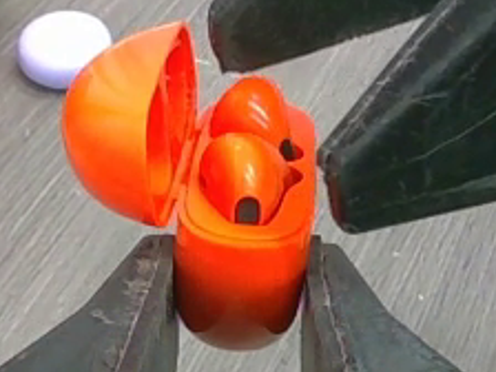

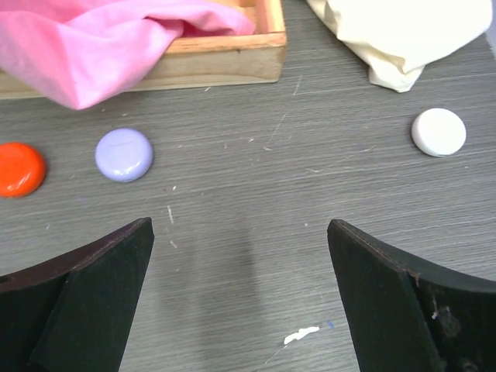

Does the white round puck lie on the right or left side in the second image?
Right

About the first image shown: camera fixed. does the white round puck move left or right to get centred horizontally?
Right

